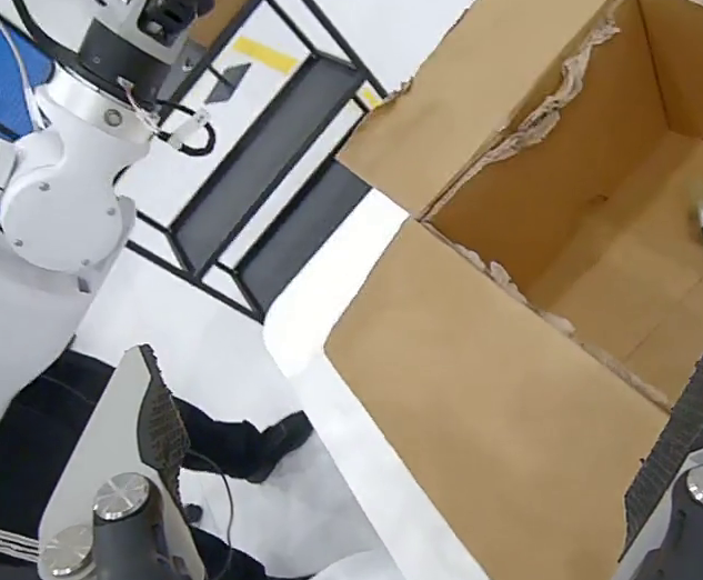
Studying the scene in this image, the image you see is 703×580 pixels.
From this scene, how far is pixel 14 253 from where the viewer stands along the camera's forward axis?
432mm

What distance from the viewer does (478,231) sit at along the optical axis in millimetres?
410

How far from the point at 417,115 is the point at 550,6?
0.430ft

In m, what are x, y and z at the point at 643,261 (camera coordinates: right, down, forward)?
(0.243, -0.024, 0.422)

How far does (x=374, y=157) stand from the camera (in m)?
0.439

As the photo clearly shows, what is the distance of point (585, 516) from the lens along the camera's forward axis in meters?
0.232

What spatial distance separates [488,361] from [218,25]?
1.253m

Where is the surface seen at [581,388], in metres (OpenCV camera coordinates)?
(0.114, 0.051, 0.258)

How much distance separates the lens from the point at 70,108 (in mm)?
399

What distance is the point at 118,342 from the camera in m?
2.289

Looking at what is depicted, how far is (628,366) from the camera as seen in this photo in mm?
391

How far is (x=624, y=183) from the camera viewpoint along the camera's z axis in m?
0.461

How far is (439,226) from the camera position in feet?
1.275

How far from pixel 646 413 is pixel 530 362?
6.8 cm

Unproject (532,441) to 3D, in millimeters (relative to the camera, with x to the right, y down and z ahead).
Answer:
(90, 79, 263)

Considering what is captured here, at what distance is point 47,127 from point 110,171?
0.051 metres
